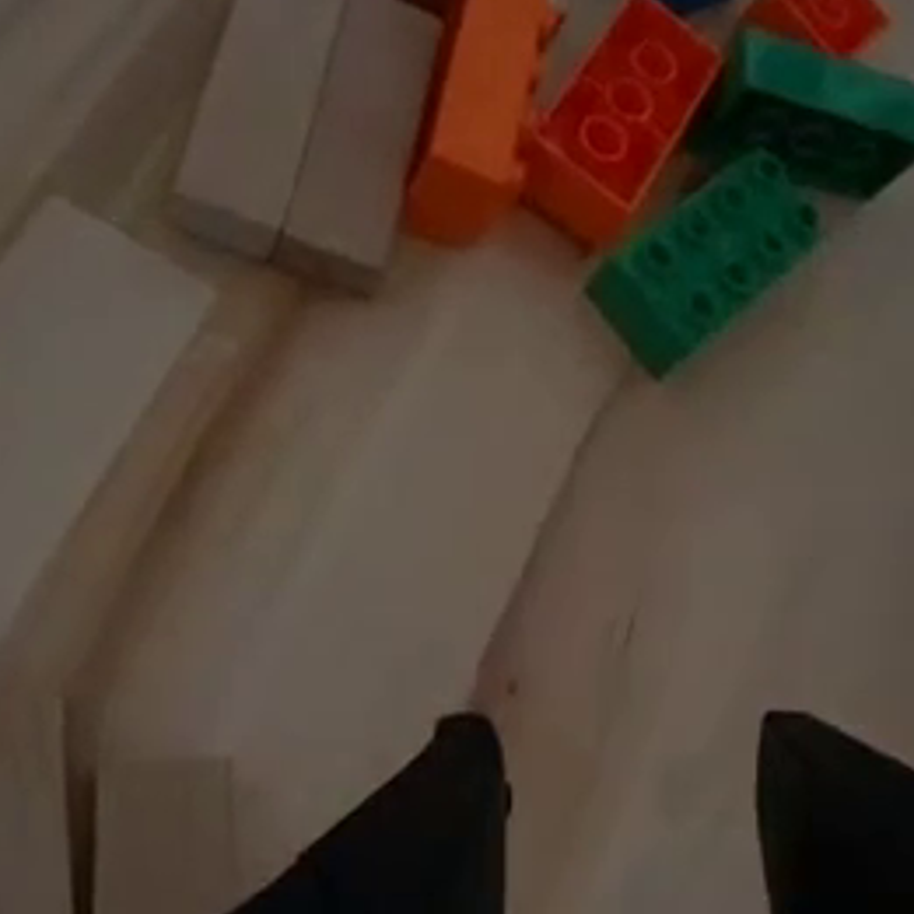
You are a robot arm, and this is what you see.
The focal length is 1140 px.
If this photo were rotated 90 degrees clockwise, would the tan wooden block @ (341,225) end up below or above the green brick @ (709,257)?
Above.
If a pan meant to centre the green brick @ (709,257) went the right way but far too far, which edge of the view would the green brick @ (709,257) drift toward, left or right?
Left.
